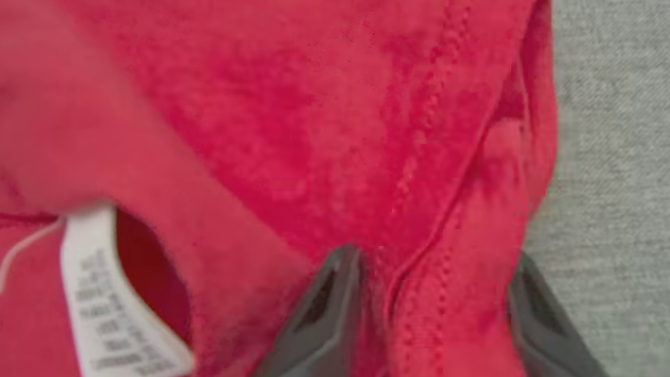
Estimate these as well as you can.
<question>Is the spot at (14, 293) in excess of 20 cm from the lens? (yes/no)</question>
<answer>No.</answer>
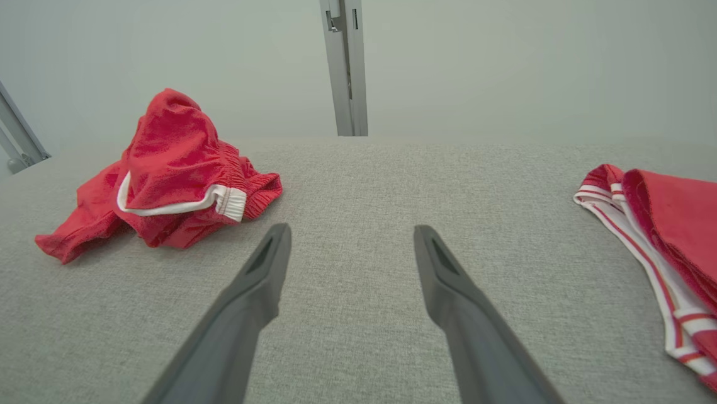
<question>Is the spot at (308, 152) in excess of 70 cm from the lens? (yes/no)</question>
<answer>No.</answer>
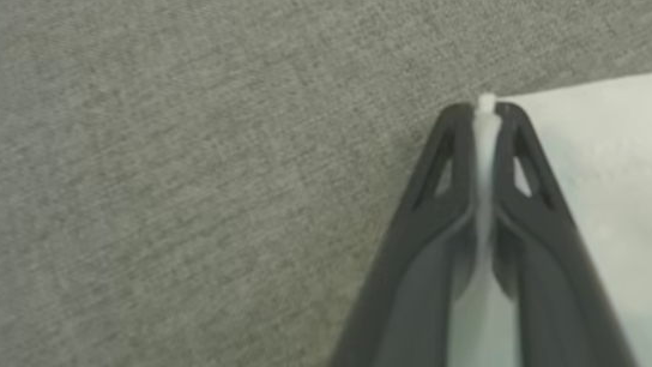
<question>Is the spot at (314, 242) in excess of 21 cm from the lens? (yes/no)</question>
<answer>No.</answer>
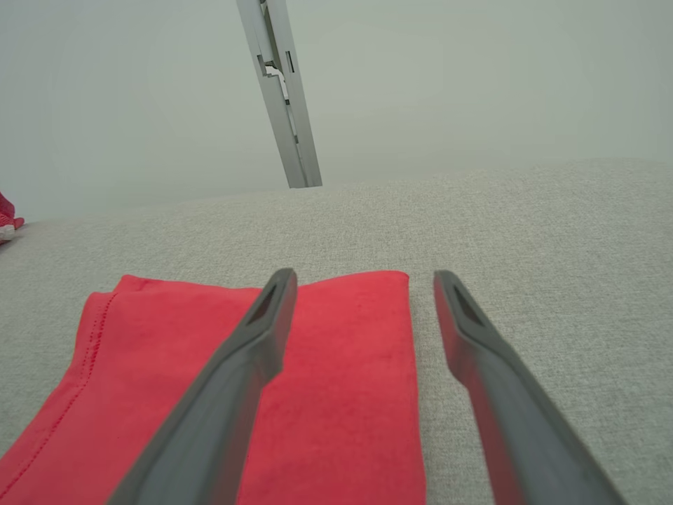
<question>Is the spot at (237, 229) in excess of 20 cm from the lens? (yes/no)</question>
<answer>Yes.</answer>
